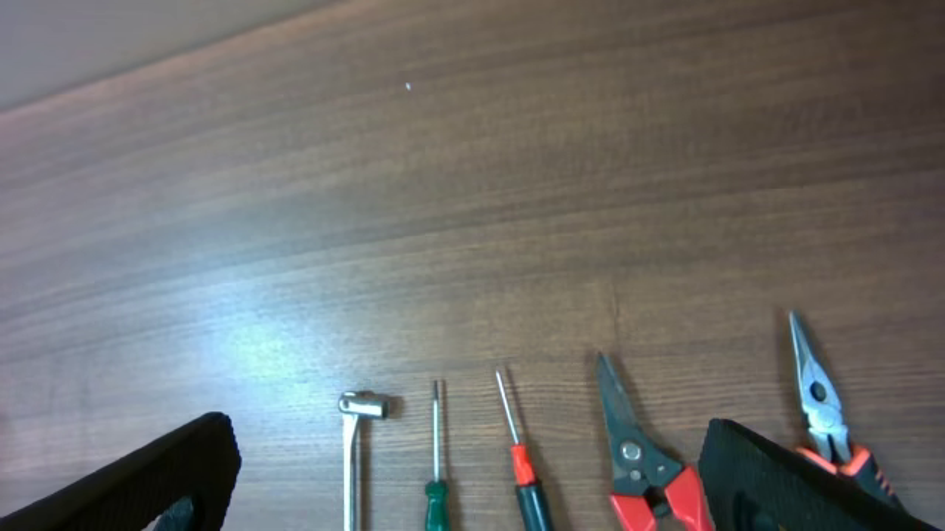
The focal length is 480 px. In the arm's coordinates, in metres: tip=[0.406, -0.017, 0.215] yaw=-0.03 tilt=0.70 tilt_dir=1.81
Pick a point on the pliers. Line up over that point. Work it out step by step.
Pliers: pixel (657, 486)
Going straight down, the gripper lands at: (547, 400)
Error right in the image ≈ 0.062 m
Error up in the image ≈ -0.047 m
Image right, in the arm's axes = (cos(yaw), sin(yaw)) = (cos(-0.03), sin(-0.03)) = (1.000, -0.030)
Image up, in the arm's axes = (-sin(yaw), cos(yaw)) = (0.030, 1.000)
Move = error right * image right + error up * image up = 0.062 * (1.000, -0.030) + (-0.047) * (0.030, 1.000) = (0.061, -0.049) m
New position = tip + move = (0.406, -0.017) + (0.061, -0.049) = (0.467, -0.066) m
Distance to move = sqrt(0.061^2 + (-0.049)^2) = 0.078 m
Lined up before moving (within 0.02 m)? 0.078 >= 0.02, so no
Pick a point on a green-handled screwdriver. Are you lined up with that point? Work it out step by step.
Green-handled screwdriver: pixel (440, 487)
Going straight down, the gripper lands at: (547, 400)
Error right in the image ≈ -0.068 m
Error up in the image ≈ -0.055 m
Image right, in the arm's axes = (cos(yaw), sin(yaw)) = (cos(-0.03), sin(-0.03)) = (1.000, -0.030)
Image up, in the arm's axes = (-sin(yaw), cos(yaw)) = (0.030, 1.000)
Move = error right * image right + error up * image up = -0.068 * (1.000, -0.030) + (-0.055) * (0.030, 1.000) = (-0.070, -0.053) m
New position = tip + move = (0.406, -0.017) + (-0.070, -0.053) = (0.336, -0.070) m
Distance to move = sqrt((-0.070)^2 + (-0.053)^2) = 0.088 m
Lined up (within 0.02 m)? 0.088 >= 0.02, so no
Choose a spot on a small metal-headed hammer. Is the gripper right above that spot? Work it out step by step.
Small metal-headed hammer: pixel (362, 404)
Going straight down, the gripper lands at: (547, 400)
Error right in the image ≈ -0.124 m
Error up in the image ≈ -0.005 m
Image right, in the arm's axes = (cos(yaw), sin(yaw)) = (cos(-0.03), sin(-0.03)) = (1.000, -0.030)
Image up, in the arm's axes = (-sin(yaw), cos(yaw)) = (0.030, 1.000)
Move = error right * image right + error up * image up = -0.124 * (1.000, -0.030) + (-0.005) * (0.030, 1.000) = (-0.124, -0.001) m
New position = tip + move = (0.406, -0.017) + (-0.124, -0.001) = (0.282, -0.018) m
Distance to move = sqrt((-0.124)^2 + (-0.001)^2) = 0.124 m
Lined up (within 0.02 m)? 0.124 >= 0.02, so no
